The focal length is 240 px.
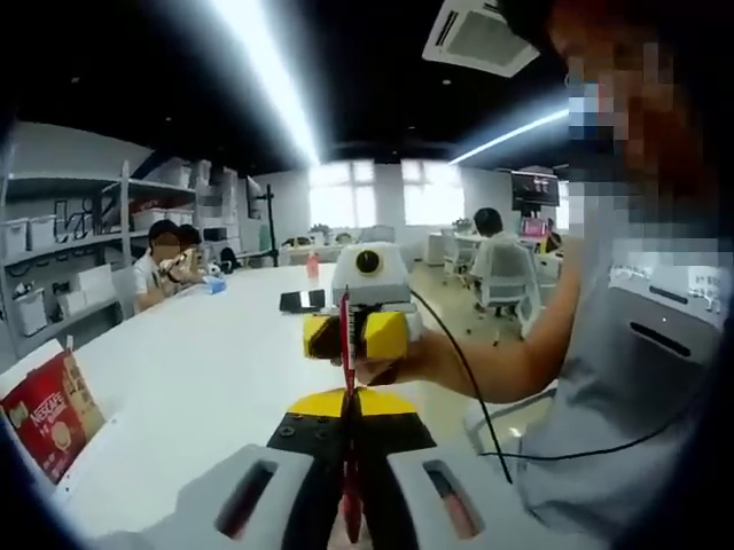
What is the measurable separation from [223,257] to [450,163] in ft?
15.747

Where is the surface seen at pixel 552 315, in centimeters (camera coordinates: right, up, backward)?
(26.3, -5.2, -25.2)

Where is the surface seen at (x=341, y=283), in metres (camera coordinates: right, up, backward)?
(-0.019, -0.006, -0.240)

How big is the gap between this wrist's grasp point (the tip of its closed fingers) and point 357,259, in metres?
0.135

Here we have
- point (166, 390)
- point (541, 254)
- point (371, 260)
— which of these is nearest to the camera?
point (371, 260)

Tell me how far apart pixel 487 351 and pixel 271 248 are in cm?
217.4

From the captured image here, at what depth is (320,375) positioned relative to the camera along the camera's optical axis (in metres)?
0.464

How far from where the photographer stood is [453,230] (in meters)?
4.532

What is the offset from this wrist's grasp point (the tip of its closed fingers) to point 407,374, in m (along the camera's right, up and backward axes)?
(0.057, -0.060, -0.135)

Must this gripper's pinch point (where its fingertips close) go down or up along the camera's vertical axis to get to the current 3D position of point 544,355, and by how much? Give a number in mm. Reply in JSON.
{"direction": "down", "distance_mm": 55}

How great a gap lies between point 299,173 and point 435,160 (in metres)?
2.889

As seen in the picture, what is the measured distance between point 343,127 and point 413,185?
2002 millimetres

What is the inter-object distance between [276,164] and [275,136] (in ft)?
3.925

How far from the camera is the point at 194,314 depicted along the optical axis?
0.839 meters

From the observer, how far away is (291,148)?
392.9 centimetres

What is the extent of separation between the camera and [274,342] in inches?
24.38

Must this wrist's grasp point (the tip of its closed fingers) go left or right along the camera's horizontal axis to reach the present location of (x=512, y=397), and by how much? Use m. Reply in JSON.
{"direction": "right", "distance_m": 0.214}

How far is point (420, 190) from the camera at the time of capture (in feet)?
15.571

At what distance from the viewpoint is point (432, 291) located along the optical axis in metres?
3.342

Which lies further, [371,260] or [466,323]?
[466,323]

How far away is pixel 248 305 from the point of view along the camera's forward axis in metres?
0.937

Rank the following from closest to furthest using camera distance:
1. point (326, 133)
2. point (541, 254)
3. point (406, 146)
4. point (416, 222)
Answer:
point (541, 254) → point (326, 133) → point (406, 146) → point (416, 222)

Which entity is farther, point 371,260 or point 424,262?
point 424,262

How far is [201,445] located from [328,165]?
16.675 ft

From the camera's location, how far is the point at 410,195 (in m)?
4.759

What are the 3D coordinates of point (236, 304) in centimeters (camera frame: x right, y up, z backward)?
(-54.2, -11.7, -96.2)
